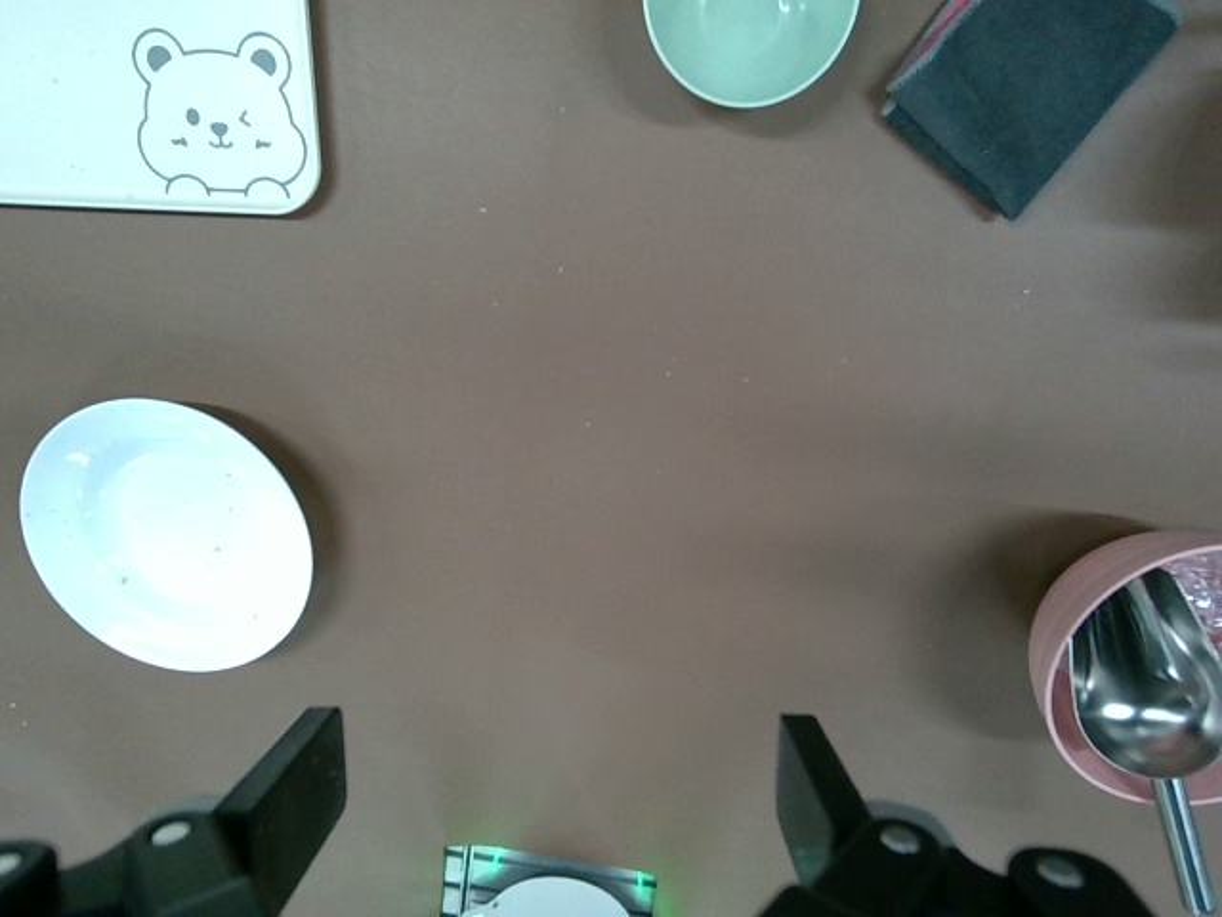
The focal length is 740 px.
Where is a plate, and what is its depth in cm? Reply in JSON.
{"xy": [167, 535], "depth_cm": 58.2}
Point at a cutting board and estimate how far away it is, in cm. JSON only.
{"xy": [138, 104], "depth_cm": 48.6}
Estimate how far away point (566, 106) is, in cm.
47.4
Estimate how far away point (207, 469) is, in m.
0.558
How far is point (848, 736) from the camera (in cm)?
60.7
